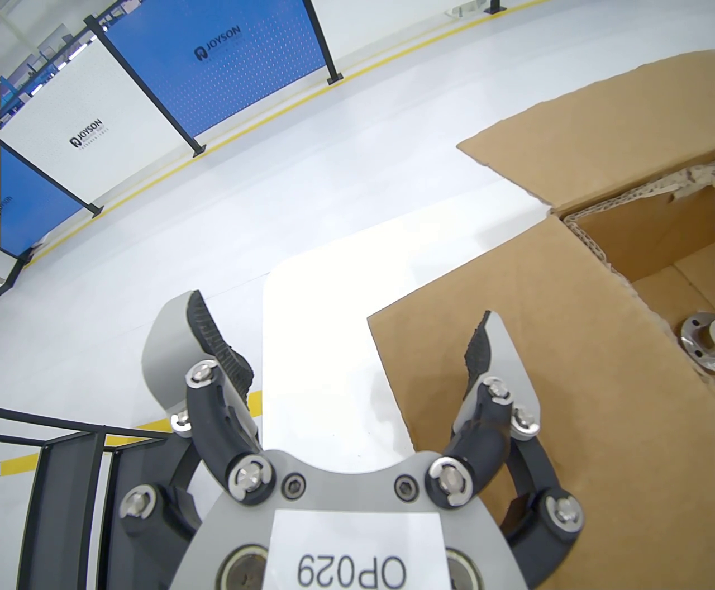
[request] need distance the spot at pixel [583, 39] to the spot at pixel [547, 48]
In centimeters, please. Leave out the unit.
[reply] 24.7
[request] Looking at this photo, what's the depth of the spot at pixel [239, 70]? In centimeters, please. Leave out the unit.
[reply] 211.1
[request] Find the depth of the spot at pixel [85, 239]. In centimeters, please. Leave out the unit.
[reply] 250.7
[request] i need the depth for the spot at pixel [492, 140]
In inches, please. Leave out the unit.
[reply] 6.7
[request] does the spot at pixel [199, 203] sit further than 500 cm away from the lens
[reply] no
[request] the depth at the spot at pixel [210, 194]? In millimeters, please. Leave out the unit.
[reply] 2018
